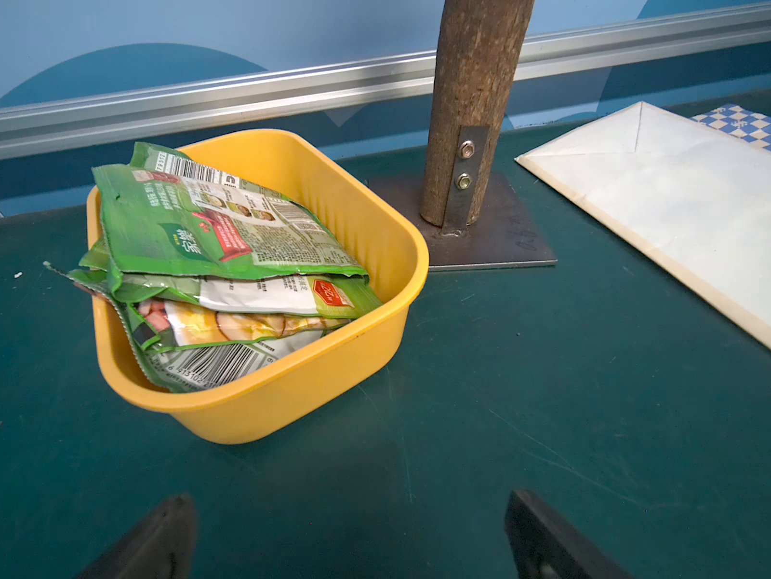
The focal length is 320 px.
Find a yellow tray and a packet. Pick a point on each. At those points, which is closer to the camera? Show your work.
Yellow tray: at (237, 413), depth ≈ 13.6 cm
Packet: at (330, 296), depth ≈ 18.4 cm
Comparison: 13.6 < 18.4
Closer to the camera: yellow tray
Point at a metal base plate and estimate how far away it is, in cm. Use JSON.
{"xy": [500, 242], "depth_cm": 25.5}
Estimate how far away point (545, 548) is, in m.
0.071
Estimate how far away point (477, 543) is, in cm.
13.9
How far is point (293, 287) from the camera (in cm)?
17.7
